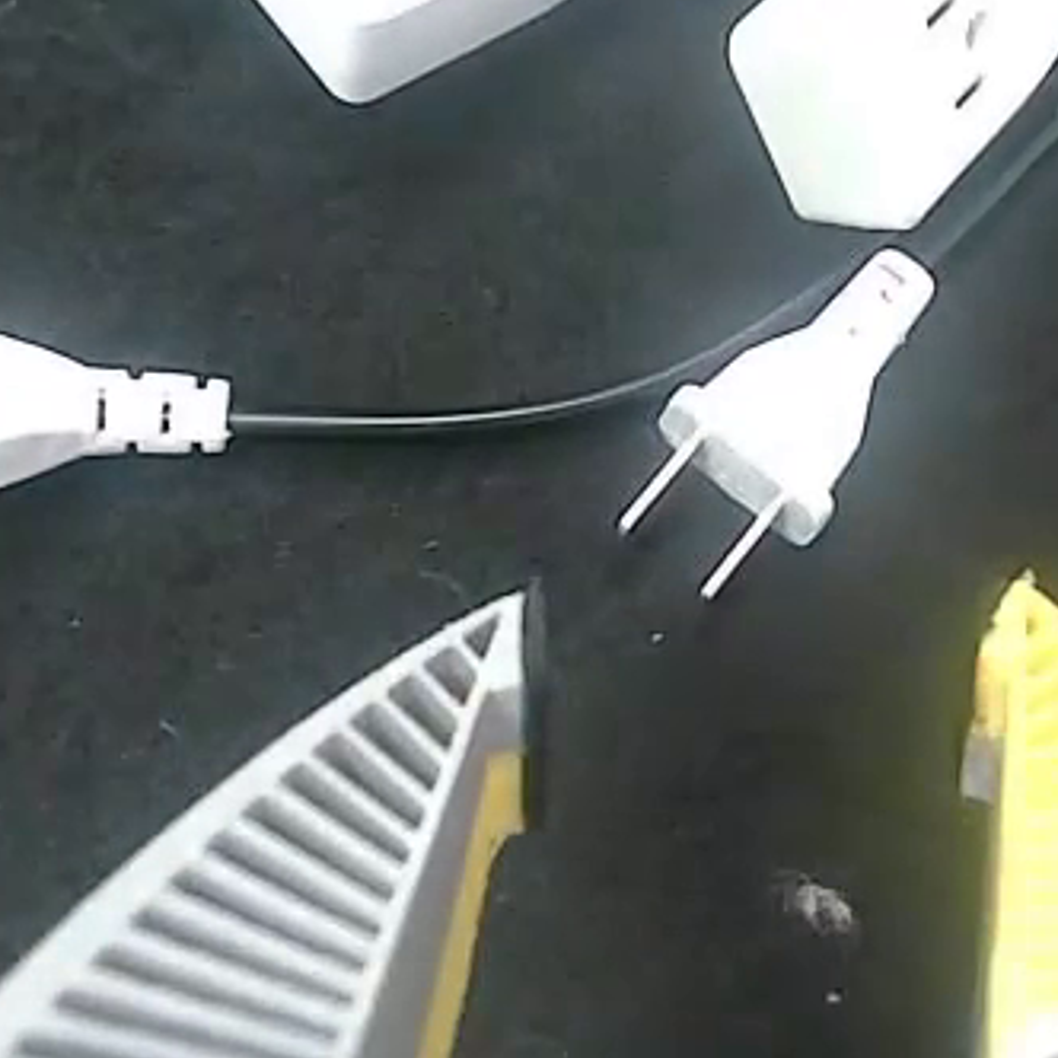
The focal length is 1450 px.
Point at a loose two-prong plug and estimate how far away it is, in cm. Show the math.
Position in the image: (766, 438)
Opposite edges: (709, 380), (859, 448)
Span in the image = √((859 − 709)² + (448 − 380)²) = 165 px
Real span ≈ 2.1 cm
Depth = focal length × real span ÷ span in the image = 1450 × 2.1 ÷ 165 = 18.5 cm
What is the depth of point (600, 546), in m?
0.18
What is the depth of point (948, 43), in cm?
18.1
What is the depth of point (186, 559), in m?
0.17
